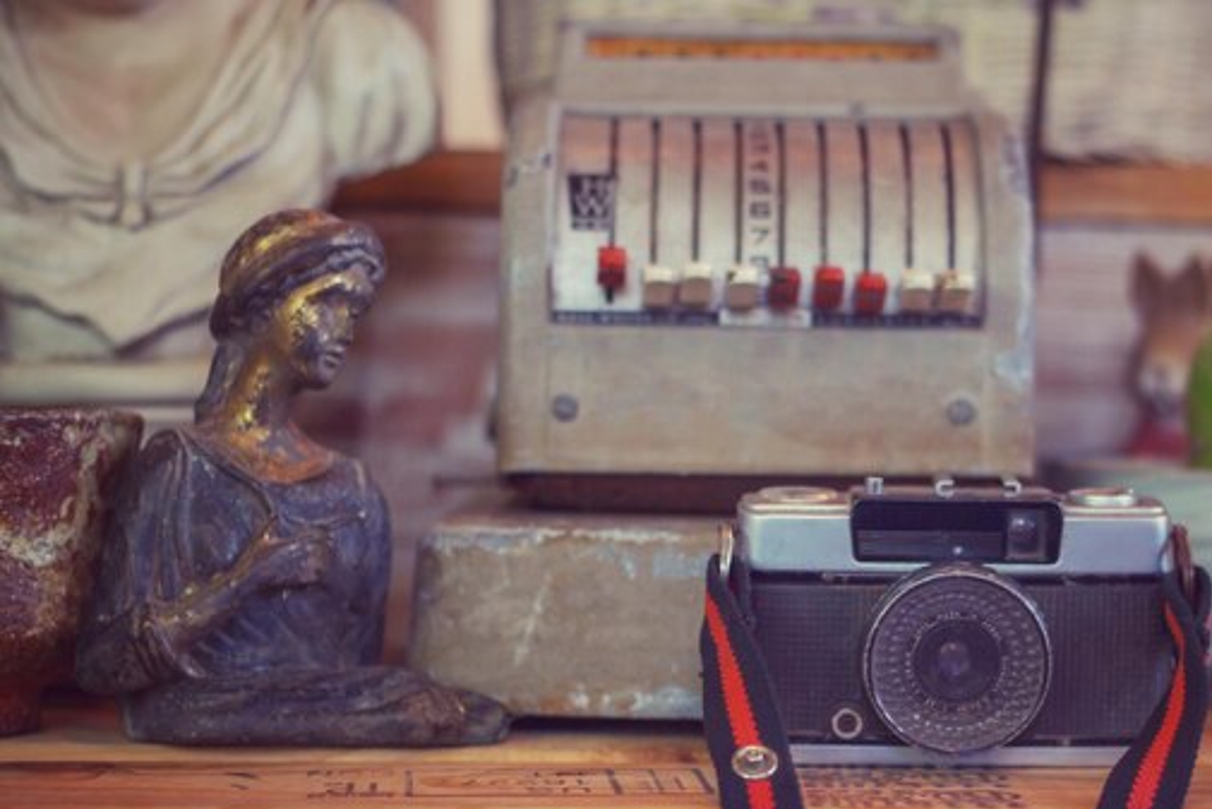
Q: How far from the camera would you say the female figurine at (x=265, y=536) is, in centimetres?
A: 74.1 centimetres
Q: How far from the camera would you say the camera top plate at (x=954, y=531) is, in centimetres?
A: 72.7 centimetres
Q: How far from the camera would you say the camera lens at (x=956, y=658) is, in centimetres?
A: 71.9 centimetres
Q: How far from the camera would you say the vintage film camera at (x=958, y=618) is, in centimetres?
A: 71.7 centimetres
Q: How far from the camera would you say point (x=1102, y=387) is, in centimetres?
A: 102.3 centimetres
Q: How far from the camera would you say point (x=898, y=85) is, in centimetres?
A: 88.0 centimetres
